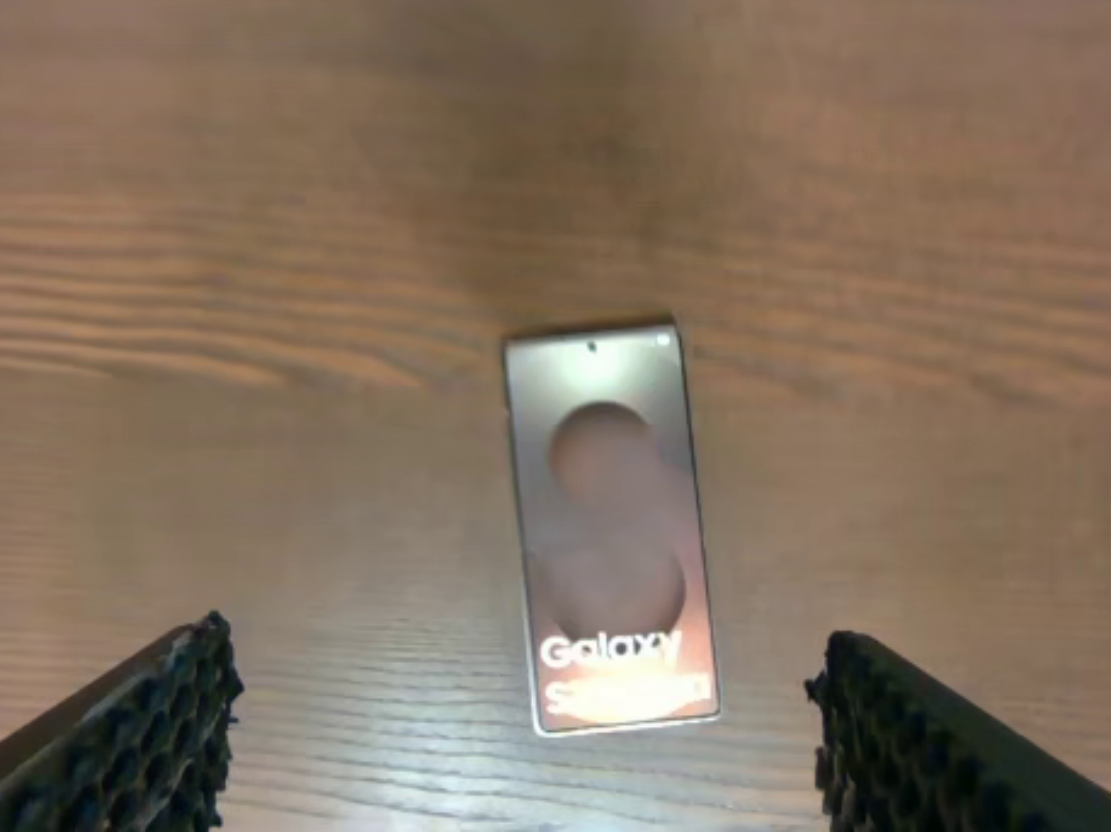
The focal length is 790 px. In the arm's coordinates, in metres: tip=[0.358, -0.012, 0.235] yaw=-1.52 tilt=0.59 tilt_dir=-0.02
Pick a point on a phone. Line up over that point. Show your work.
Phone: pixel (610, 530)
Where the gripper would land: (518, 549)
Gap right in the image ≈ 0.038 m
Gap up in the image ≈ 0.009 m
Image right, in the arm's axes = (cos(yaw), sin(yaw)) = (cos(-1.52), sin(-1.52)) = (0.051, -0.999)
Image up, in the arm's axes = (-sin(yaw), cos(yaw)) = (0.999, 0.051)
Move = gap right * image right + gap up * image up = 0.038 * (0.051, -0.999) + 0.009 * (0.999, 0.051) = (0.011, -0.038) m
Goal = tip + move = (0.358, -0.012) + (0.011, -0.038) = (0.369, -0.050) m
Length of the move = sqrt(0.011^2 + (-0.038)^2) = 0.040 m
Lined up before the move (within 0.02 m)? 0.040 >= 0.02, so no
